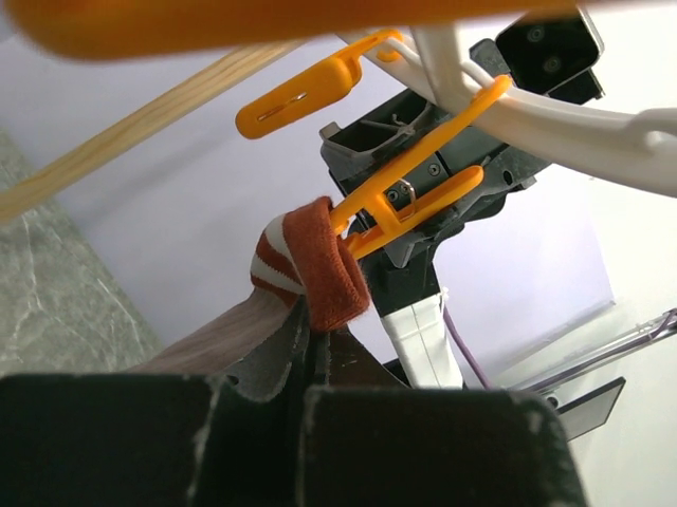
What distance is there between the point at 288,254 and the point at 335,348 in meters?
0.046

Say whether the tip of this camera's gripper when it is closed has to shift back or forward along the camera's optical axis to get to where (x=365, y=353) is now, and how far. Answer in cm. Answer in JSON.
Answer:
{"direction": "back", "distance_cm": 5.6}

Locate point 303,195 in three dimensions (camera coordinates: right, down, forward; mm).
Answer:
(-62, -110, 757)

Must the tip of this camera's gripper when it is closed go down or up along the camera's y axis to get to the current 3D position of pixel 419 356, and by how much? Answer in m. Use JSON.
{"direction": "down", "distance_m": 0.081}

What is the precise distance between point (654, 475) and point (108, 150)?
144.7 cm

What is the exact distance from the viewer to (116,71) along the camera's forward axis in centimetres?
68.5

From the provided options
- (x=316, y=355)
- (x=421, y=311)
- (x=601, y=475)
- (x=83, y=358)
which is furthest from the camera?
(x=601, y=475)

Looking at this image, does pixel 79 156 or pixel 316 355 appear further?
pixel 79 156

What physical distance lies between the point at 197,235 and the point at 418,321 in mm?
528

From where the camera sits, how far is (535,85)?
0.734ft

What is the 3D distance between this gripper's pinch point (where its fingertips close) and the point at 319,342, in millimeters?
50

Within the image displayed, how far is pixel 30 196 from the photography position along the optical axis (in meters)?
0.408

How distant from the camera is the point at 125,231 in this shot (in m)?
0.759

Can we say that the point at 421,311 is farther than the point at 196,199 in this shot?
No

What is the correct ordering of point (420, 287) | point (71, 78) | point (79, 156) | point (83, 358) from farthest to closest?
point (71, 78) > point (83, 358) > point (79, 156) > point (420, 287)

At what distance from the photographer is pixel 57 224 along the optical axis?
0.681 meters

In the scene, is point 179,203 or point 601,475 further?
point 601,475

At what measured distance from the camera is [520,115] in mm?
119

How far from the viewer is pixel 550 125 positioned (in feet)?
0.370

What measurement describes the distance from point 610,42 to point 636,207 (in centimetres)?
33.7

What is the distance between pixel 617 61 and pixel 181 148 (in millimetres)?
809

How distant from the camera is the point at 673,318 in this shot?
866mm

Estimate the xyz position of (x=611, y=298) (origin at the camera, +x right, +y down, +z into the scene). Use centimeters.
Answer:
(61.0, 9.4, 91.0)

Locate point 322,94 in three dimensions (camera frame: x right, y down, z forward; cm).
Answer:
(-0.5, -5.1, 13.1)

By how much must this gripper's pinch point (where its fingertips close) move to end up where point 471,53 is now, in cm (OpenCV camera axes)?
(7.0, -11.5, 4.7)

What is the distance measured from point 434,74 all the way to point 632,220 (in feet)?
3.141

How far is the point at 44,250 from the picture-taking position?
628 millimetres
